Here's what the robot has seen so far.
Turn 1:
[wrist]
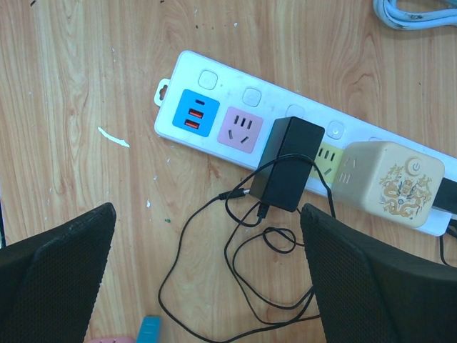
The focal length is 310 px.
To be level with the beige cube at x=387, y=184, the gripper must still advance 5.9 cm.
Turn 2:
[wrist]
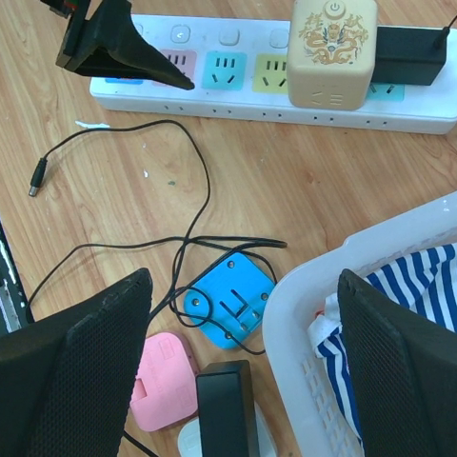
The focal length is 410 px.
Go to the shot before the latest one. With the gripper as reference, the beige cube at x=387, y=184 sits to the right.
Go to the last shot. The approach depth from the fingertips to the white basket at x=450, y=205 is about 7.2 cm.
